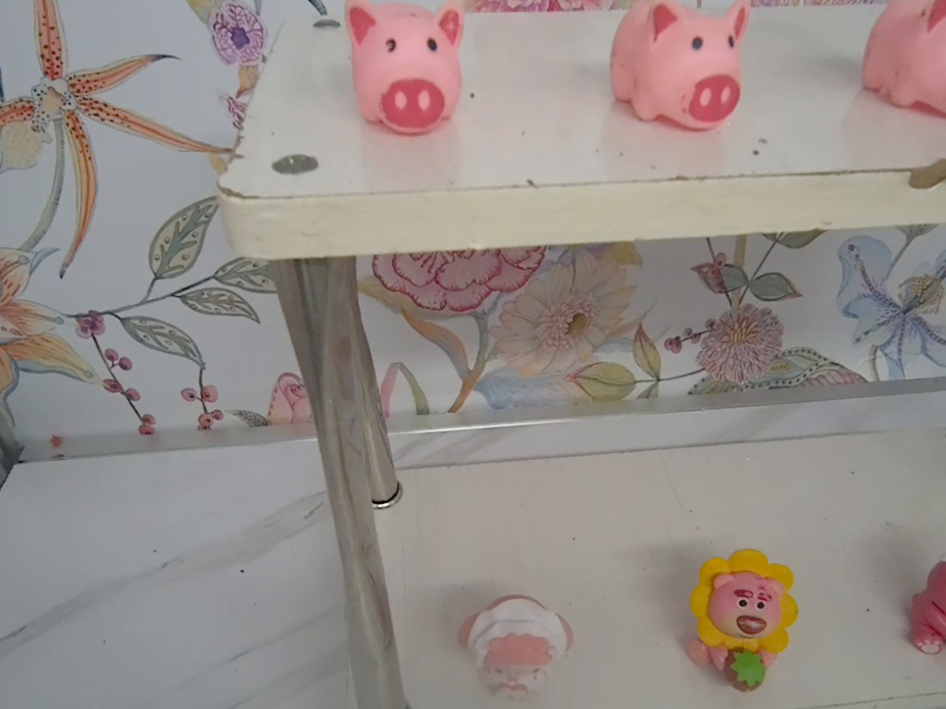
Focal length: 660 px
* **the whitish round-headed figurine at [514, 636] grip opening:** 2.0 in
